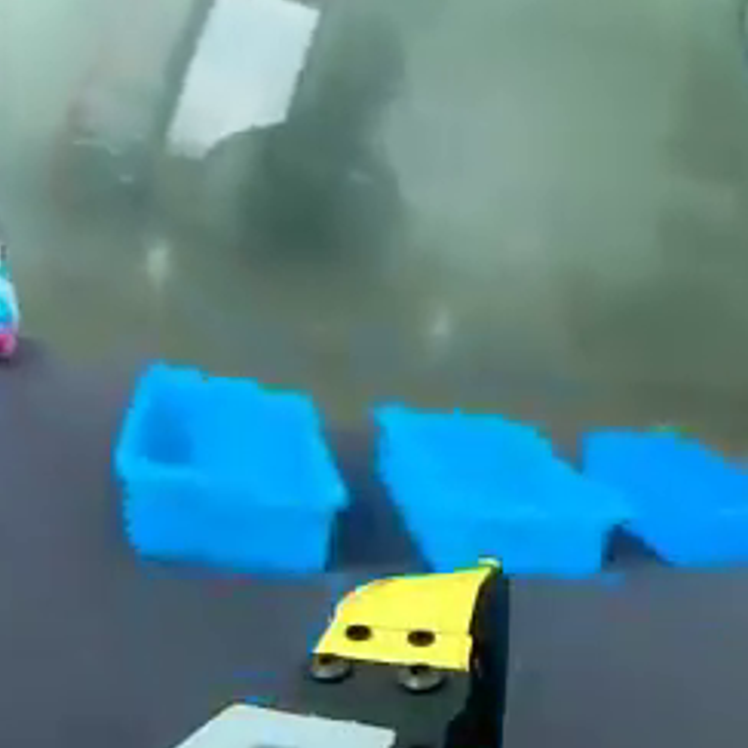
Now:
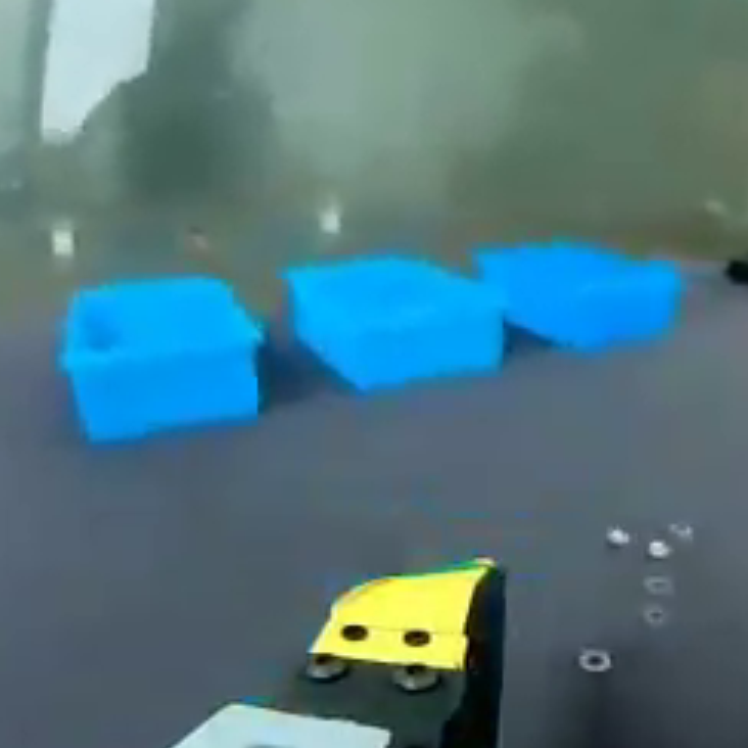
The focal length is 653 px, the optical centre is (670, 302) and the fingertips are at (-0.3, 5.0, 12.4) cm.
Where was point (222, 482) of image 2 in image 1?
[266, 651]
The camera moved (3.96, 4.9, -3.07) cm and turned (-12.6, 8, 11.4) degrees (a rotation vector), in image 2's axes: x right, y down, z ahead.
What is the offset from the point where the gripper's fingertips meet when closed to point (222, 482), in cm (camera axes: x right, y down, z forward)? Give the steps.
In image 1: (266, 651)
Lens distortion: too large to triangulate
Estimated depth ~ 24.3 cm
Right of the camera ~ -20.9 cm
Down from the camera ~ 8.4 cm
Offset = (right, down, depth) - fingertips = (-20.9, 8.4, 24.3) - (-0.3, 5.0, 12.4) = (-20.6, 3.4, 11.9) cm
Between the fingers? no
